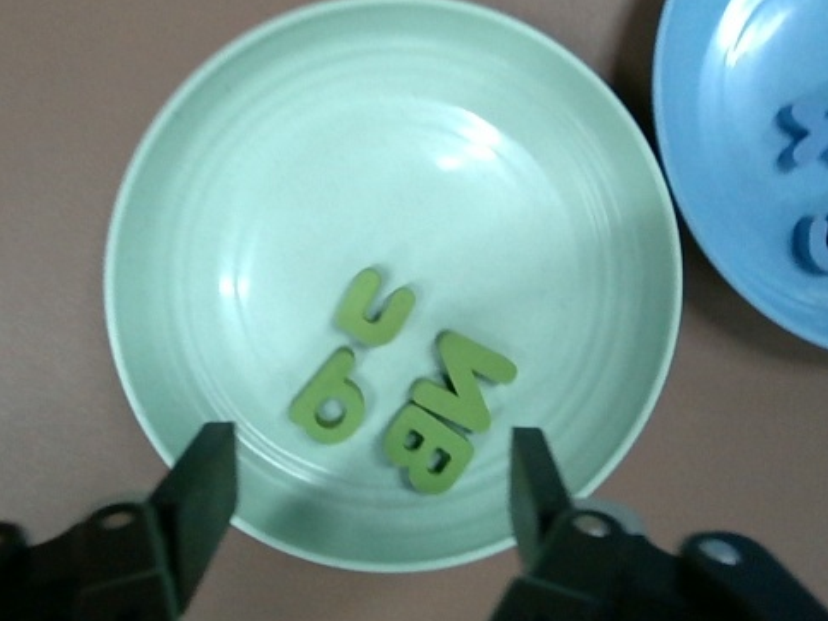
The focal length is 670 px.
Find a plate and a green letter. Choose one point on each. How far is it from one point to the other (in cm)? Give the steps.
Plate: pixel (392, 202), depth ~ 24.4 cm
Green letter: pixel (327, 408), depth ~ 24.3 cm
Offset across the image ~ 7.9 cm
Depth offset = 24.4 - 24.3 = 0.1 cm
Total distance = sqrt(offset across the image**2 + depth offset**2) = sqrt(7.9**2 + 0.1**2) = 7.9 cm
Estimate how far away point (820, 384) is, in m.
0.263
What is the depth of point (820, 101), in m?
0.259
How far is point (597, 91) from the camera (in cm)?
22.3
